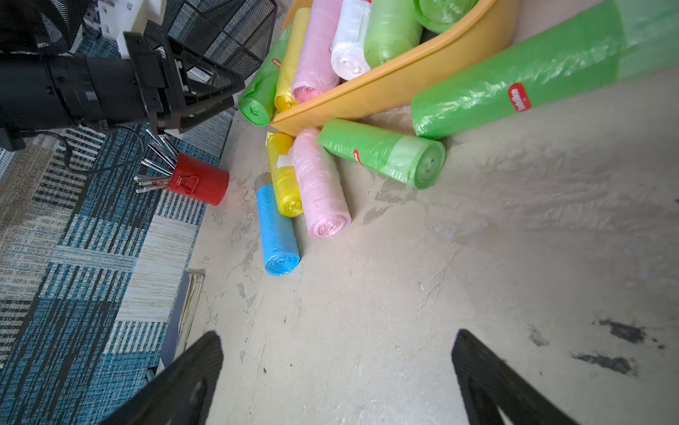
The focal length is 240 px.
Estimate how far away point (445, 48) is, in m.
0.179
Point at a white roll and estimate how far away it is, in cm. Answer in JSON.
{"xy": [350, 65], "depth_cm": 25.2}
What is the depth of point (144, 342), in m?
0.627
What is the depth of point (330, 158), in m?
0.309
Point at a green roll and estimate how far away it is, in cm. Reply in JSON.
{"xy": [404, 157], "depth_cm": 20.8}
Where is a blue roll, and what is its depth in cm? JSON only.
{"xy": [279, 241], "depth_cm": 31.4}
